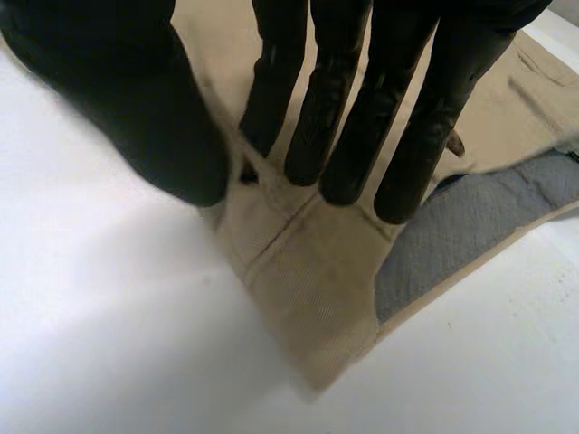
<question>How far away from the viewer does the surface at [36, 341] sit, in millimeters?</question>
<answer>125</answer>
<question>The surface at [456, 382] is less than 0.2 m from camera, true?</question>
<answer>yes</answer>
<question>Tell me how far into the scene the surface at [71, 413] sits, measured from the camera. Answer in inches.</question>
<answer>4.6</answer>
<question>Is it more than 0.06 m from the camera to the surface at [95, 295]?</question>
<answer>yes</answer>
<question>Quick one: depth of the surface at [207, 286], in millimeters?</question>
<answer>144</answer>
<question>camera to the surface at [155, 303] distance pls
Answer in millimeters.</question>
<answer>136</answer>
